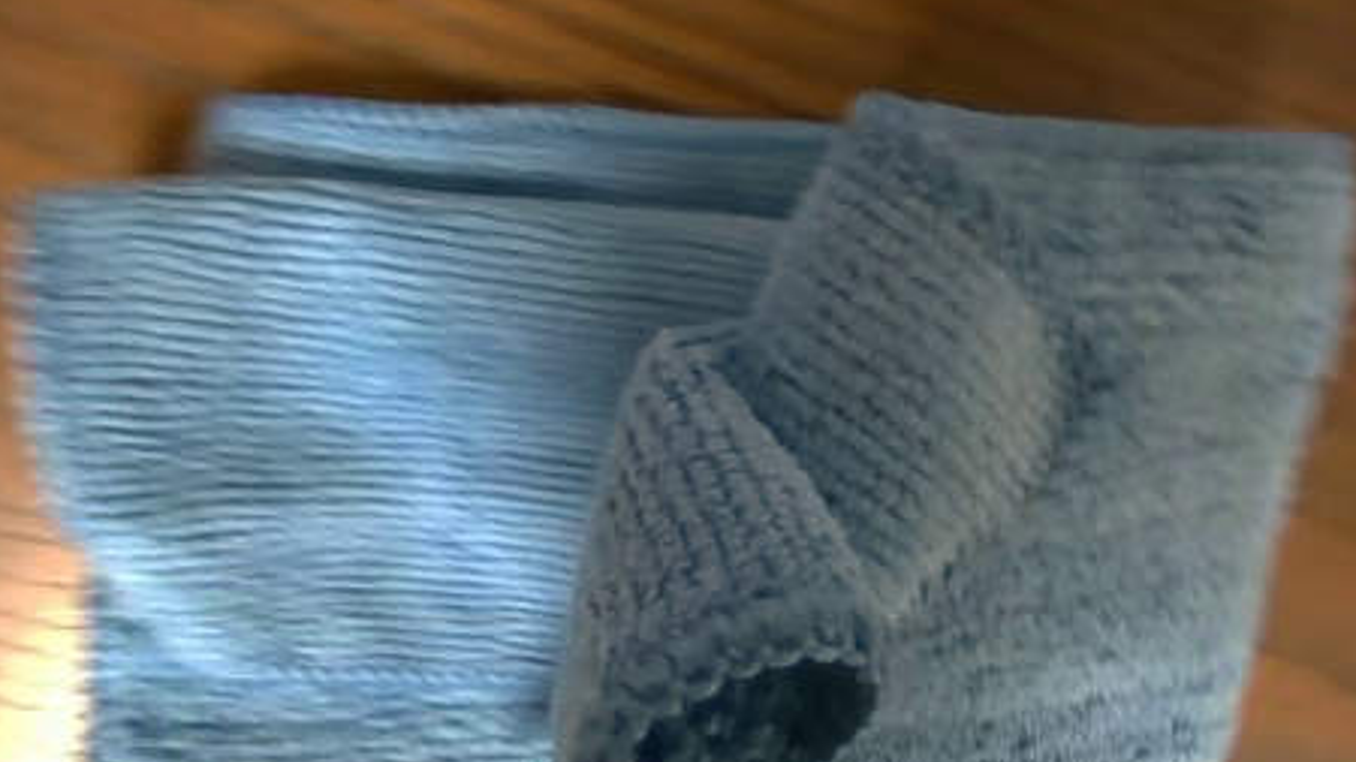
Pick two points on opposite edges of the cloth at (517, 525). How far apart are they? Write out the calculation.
Actual size ≈ 18.2 cm
Edge pixels: (47, 483), (1259, 593)
Size in pixels = √((1259 − 47)² + (593 − 483)²) = 1217 px
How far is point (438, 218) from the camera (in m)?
0.135
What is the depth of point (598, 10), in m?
0.136
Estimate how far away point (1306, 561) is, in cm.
17.2
